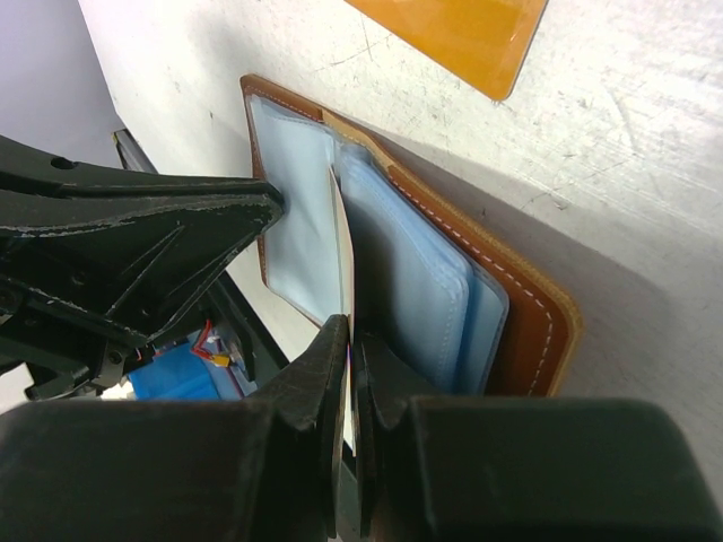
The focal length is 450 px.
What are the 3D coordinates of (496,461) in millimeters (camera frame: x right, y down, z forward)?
(10, 13, 31)

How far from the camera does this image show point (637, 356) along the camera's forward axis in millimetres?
81

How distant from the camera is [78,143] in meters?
0.562

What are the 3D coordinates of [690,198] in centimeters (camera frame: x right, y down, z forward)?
(4.9, -1.0, 6.4)

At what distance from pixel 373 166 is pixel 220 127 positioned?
0.136m

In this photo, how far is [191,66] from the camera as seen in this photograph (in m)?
0.228

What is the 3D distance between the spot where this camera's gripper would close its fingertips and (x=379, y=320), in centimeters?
1.9

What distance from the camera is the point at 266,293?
11.16 inches

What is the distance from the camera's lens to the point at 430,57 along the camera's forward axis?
0.095 metres

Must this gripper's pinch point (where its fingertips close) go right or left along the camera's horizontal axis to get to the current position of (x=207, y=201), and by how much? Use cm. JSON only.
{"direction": "left", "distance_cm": 5.4}

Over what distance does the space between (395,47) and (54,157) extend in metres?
0.141

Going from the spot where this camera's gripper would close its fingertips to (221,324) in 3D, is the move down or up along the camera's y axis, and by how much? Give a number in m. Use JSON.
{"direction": "down", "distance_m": 0.033}

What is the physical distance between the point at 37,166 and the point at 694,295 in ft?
0.648

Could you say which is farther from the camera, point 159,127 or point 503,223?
point 159,127

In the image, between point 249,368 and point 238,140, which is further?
point 249,368

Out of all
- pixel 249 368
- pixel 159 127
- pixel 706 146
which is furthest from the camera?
pixel 249 368

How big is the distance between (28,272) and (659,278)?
0.188m

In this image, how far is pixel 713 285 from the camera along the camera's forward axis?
6.6 centimetres

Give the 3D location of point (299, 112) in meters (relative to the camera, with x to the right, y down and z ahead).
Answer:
(-0.020, -0.053, 0.148)

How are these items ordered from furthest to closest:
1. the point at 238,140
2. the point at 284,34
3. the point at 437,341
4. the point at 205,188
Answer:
1. the point at 238,140
2. the point at 205,188
3. the point at 284,34
4. the point at 437,341

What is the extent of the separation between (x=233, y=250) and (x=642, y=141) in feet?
0.511

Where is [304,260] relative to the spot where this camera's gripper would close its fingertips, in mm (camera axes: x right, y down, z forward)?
(-20, -23, 41)

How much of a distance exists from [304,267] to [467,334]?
10.7 centimetres

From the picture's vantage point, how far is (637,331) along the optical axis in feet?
0.261

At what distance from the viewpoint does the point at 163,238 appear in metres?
0.173

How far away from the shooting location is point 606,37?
66 mm

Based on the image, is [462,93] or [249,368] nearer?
[462,93]
